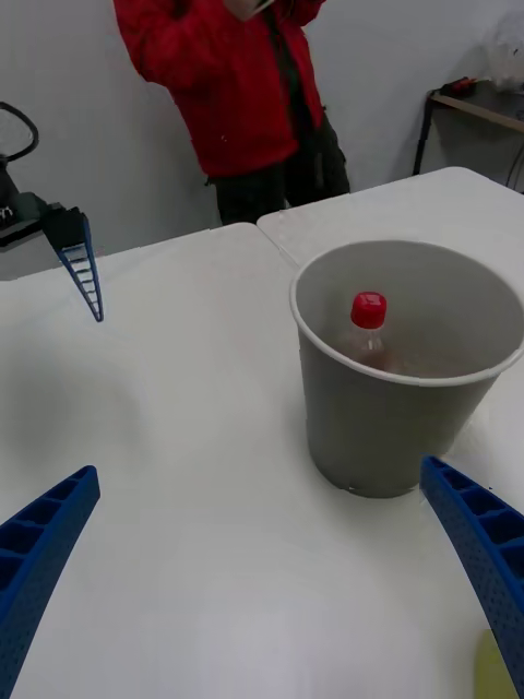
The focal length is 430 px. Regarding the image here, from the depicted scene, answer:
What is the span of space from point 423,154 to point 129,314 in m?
1.861

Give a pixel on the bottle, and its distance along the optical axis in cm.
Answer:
(368, 324), 41.8 cm

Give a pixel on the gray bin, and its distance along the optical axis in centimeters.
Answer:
(382,431), 37.4 centimeters

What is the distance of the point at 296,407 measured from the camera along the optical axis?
1.903 feet

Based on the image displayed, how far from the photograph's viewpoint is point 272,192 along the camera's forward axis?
1.319 metres

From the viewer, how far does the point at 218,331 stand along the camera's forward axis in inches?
27.43

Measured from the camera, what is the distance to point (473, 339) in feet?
1.430

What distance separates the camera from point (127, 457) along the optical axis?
535 millimetres

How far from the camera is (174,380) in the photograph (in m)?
0.626

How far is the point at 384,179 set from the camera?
6.732 feet

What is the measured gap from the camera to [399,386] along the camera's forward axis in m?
0.317

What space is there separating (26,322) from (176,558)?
49.3cm

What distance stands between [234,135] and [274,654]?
1.190 meters

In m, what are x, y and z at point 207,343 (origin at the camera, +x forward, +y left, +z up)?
(0.679, 0.078, 0.015)

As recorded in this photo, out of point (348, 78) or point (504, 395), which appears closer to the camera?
point (504, 395)

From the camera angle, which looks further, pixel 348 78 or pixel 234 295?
pixel 348 78

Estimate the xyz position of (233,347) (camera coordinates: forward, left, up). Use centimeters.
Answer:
(66.8, 3.8, 0.8)

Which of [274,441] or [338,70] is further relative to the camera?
[338,70]

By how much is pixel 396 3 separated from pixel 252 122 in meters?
0.888
